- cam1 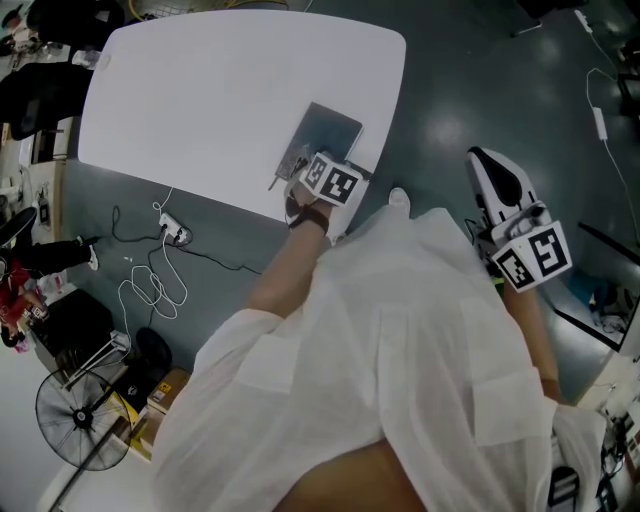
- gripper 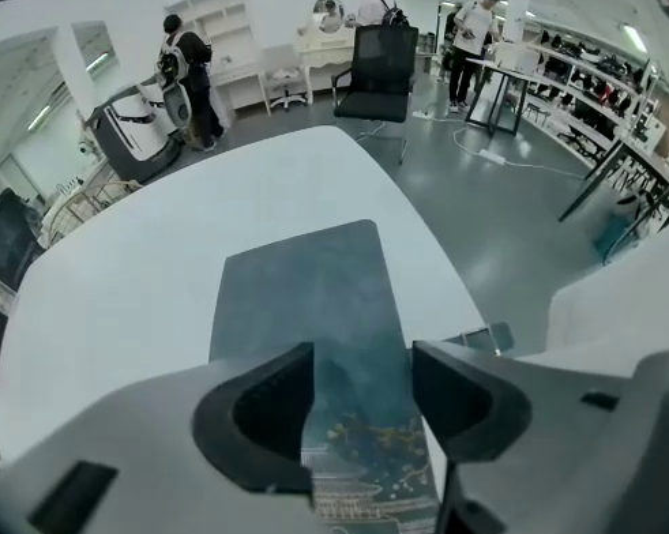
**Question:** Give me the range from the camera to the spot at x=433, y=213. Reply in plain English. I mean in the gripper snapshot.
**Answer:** Roughly 119.6 cm from the viewpoint.

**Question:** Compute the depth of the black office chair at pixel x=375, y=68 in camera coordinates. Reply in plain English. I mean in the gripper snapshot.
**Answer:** The black office chair at pixel x=375, y=68 sits about 107.5 cm away.

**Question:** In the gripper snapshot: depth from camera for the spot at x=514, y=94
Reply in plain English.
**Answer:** Looks like 179.9 cm.

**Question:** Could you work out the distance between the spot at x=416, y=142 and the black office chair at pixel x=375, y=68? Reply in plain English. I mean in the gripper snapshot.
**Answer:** My estimate is 79.7 cm.

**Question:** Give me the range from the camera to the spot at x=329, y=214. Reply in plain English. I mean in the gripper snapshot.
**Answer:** The depth is 21.9 cm.

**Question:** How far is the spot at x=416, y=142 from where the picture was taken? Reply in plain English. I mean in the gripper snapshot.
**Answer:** 163.2 cm from the camera.

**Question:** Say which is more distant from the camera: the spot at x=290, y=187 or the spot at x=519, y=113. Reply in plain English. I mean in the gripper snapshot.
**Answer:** I think the spot at x=519, y=113.

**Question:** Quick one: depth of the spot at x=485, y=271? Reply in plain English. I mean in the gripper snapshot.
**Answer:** 95.6 cm.

